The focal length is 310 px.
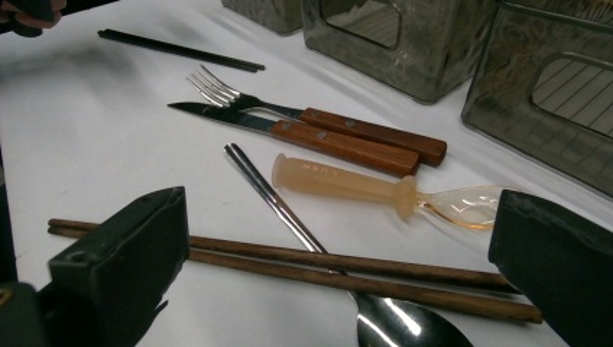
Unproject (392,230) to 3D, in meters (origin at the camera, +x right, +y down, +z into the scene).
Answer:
(0.044, 0.029, 0.160)

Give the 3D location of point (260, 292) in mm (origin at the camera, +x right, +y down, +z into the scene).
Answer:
(-21, 55, 145)

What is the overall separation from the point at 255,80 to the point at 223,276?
17.9 cm

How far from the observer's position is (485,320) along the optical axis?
0.418 ft

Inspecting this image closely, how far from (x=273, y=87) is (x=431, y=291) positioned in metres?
0.20

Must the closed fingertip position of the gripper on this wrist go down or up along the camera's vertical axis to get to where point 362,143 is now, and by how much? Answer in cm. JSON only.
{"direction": "up", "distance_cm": 2.7}

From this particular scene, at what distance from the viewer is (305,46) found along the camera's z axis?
0.30m

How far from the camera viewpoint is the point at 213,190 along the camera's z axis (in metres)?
0.19

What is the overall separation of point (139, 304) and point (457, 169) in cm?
17.3

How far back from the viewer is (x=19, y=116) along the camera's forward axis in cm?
27.6

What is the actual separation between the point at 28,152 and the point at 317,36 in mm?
251

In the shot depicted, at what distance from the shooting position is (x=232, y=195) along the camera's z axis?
18.7 cm

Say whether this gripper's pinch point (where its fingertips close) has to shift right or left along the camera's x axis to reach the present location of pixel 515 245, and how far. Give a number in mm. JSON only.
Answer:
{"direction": "right", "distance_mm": 47}

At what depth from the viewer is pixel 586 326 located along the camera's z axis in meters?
0.07

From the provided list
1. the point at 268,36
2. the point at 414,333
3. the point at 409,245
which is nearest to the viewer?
the point at 414,333

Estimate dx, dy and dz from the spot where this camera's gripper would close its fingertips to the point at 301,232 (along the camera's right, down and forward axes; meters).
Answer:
(-0.011, 0.022, 0.052)

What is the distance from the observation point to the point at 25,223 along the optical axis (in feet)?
0.62

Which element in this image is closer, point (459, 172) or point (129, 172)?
point (459, 172)

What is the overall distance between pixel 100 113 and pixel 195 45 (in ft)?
0.41

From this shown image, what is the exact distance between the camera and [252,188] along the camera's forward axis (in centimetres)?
18.9

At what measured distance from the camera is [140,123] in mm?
248

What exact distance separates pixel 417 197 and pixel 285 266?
76 millimetres

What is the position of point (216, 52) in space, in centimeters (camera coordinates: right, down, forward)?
(-9.1, -12.4, 31.8)

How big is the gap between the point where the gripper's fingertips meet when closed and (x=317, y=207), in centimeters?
6.3

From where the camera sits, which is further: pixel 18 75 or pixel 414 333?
pixel 18 75

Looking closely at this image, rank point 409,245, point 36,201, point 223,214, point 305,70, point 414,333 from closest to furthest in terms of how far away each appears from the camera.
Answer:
point 414,333, point 409,245, point 223,214, point 36,201, point 305,70

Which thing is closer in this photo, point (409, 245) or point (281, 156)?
point (409, 245)
